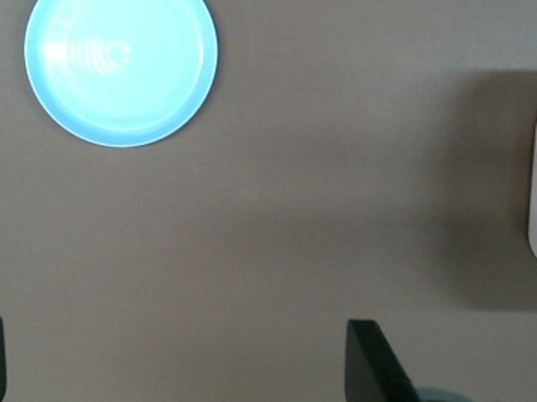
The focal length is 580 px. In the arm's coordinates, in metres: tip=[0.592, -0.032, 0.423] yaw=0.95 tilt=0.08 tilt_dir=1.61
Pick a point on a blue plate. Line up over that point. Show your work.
Blue plate: at (121, 33)
Spot straight below the gripper: (177, 177)
Offset right in the image ≈ -0.051 m
Offset up in the image ≈ 0.145 m
Image right, in the arm's axes = (cos(yaw), sin(yaw)) = (cos(0.95), sin(0.95)) = (0.582, 0.813)
Image up, in the arm's axes = (-sin(yaw), cos(yaw)) = (-0.813, 0.582)
Move = offset right × image right + offset up × image up = -0.051 × (0.582, 0.813) + 0.145 × (-0.813, 0.582) = (-0.148, 0.043) m
Target = tip + move = (0.592, -0.032) + (-0.148, 0.043) = (0.444, 0.011) m
Length of the move = √((-0.148)² + 0.043²) = 0.154 m
Lined up to begin with (within 0.02 m)? 0.154 ≥ 0.02, so no
